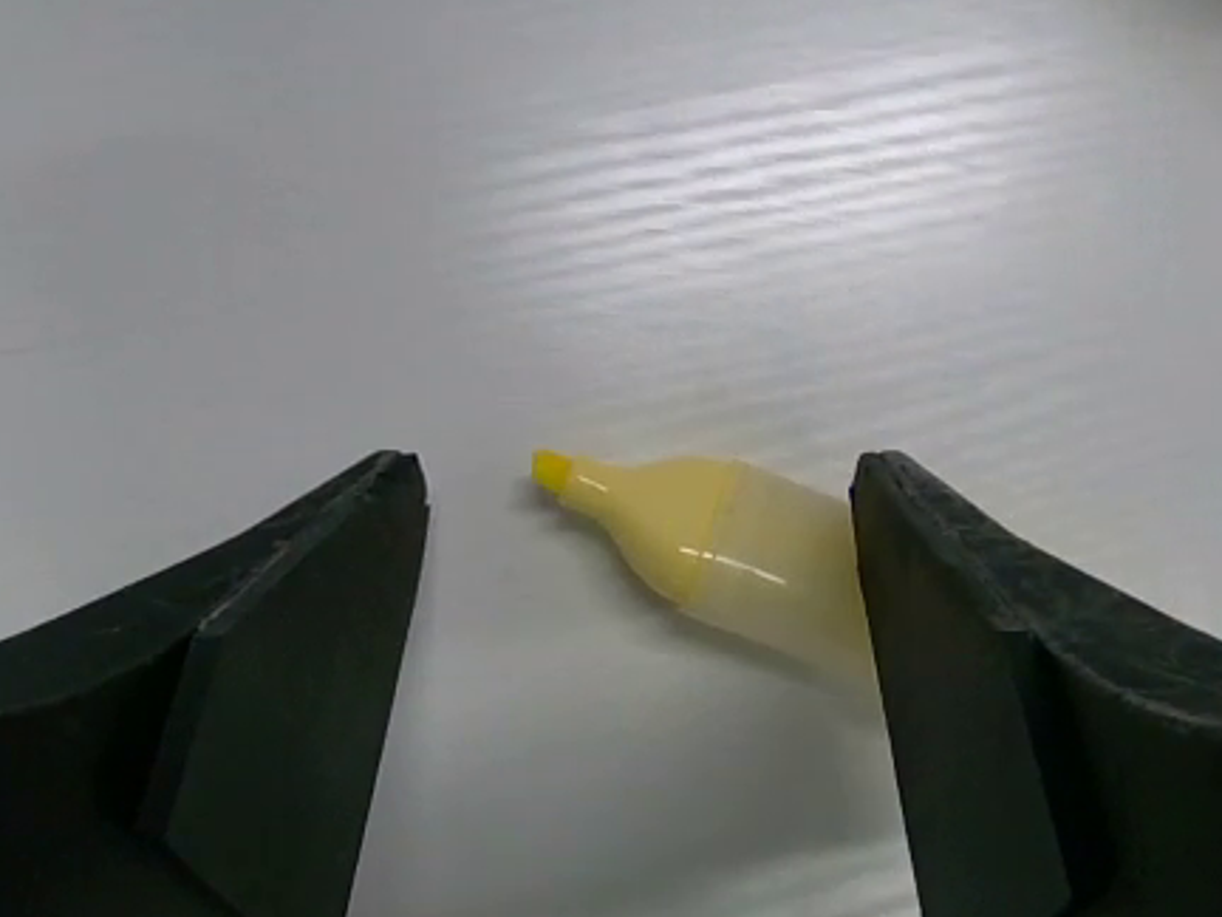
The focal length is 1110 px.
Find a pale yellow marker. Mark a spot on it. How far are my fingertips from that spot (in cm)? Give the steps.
Where the fingertips would meet: at (631, 474), depth ≈ 14.9 cm
Pale yellow marker: at (739, 547), depth ≈ 14.5 cm
Ahead = object depth - fingertip depth = 14.5 - 14.9 = -0.4 cm
Right of the fingertips ≈ 1.4 cm
Down from the fingertips ≈ 0.9 cm
Straight-line distance = √(ahead² + right² + down²) = √((-0.4)² + 1.4² + 0.9²) = 1.7 cm
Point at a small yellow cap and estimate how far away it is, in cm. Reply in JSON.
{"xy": [550, 465], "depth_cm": 14.7}
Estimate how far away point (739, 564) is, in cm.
14.5
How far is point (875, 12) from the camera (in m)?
0.166
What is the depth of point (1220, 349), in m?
0.162
